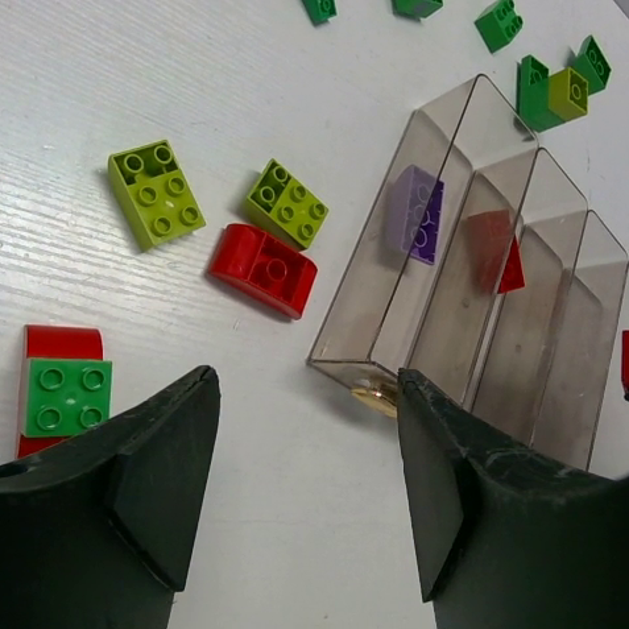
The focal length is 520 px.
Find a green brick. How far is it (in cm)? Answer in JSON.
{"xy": [152, 190], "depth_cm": 25.4}
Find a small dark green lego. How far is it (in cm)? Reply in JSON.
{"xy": [591, 62], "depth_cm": 52.1}
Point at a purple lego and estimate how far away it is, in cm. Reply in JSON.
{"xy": [412, 223], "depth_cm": 35.1}
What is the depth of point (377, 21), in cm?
38.2
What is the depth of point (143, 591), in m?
0.09
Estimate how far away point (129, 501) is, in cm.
8.3
